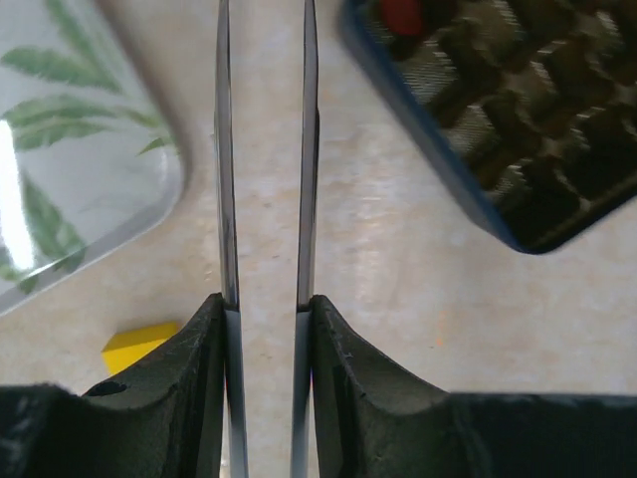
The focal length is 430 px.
(1) Given point x=431, y=352 and point x=136, y=159, return the one closer to the camera.
Solution: Looks like point x=136, y=159.
(2) Depth to point x=448, y=115, please. [inches]
Solution: Approximately 10.8 inches.
(3) Point x=448, y=115 from point x=290, y=231, distance, in inches?
Solution: Just about 4.9 inches.
